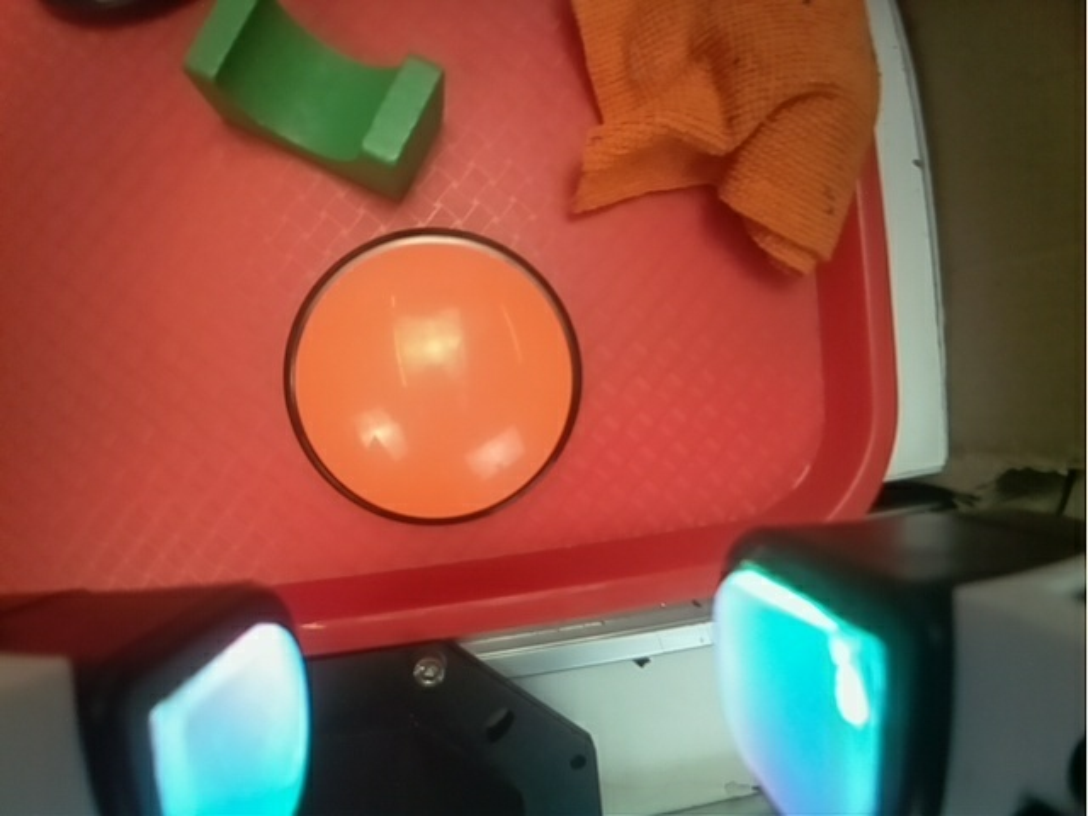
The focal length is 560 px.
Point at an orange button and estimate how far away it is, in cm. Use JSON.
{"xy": [432, 352], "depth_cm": 14.1}
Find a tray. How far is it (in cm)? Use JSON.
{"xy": [167, 242], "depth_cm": 16.0}
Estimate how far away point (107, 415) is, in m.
0.16
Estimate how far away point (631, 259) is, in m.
0.18
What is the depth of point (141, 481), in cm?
16.5
